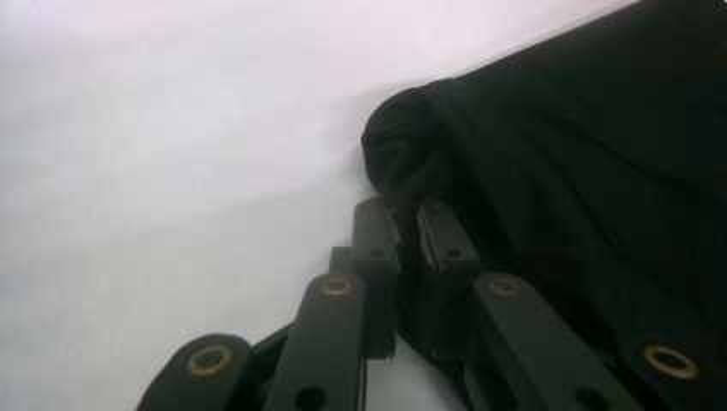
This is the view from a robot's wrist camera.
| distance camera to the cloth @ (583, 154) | 16 cm |
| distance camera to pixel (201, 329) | 10 cm |
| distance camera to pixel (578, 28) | 18 cm |
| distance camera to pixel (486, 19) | 17 cm |
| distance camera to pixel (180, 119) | 12 cm |
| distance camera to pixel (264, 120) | 13 cm |
